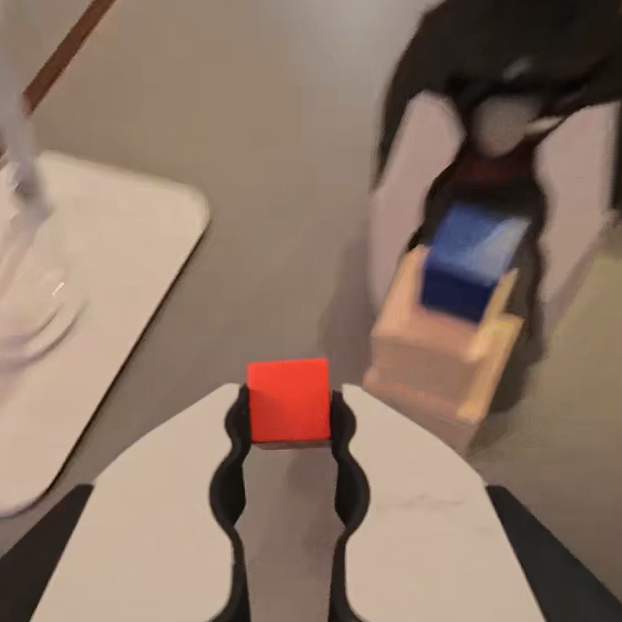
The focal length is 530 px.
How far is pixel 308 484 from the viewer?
9.92 inches

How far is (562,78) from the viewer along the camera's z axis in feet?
0.797

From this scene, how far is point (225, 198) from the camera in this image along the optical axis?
0.368 m

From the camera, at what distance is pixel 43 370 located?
0.301 metres

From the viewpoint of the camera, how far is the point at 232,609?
2.48 inches

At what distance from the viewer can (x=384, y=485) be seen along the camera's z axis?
0.292 ft

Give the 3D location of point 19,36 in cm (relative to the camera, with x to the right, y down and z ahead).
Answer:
(-24.2, -21.4, 49.4)

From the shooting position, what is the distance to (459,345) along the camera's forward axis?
0.189m

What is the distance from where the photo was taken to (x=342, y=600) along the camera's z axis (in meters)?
0.066
